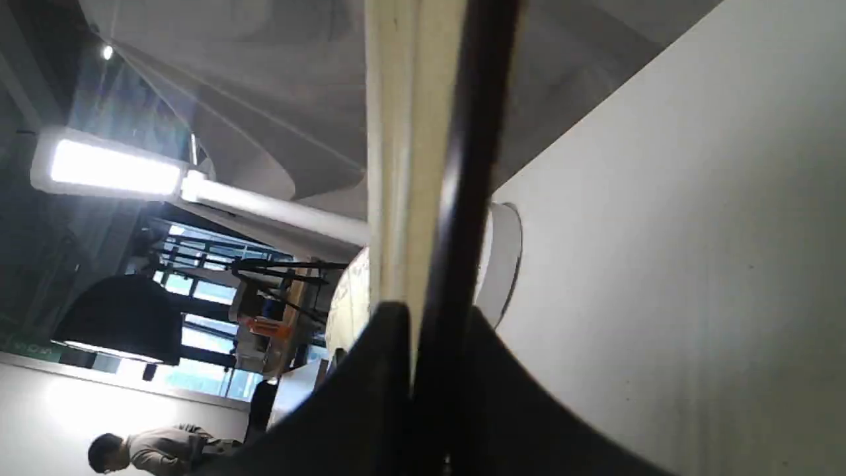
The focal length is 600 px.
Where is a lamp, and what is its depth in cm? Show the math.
Pixel: (121, 321)
Edge pixels: (114, 355), (129, 275)
Size in pixels = sqrt((129 - 114)^2 + (355 - 275)^2) = 81 px
Real size: about 48.8 cm
Depth = focal length * real size / size in pixels = 600 * 48.8 / 81 = 361.5 cm
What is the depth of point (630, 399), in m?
0.356
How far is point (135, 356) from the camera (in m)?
3.480
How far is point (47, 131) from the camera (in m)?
0.345
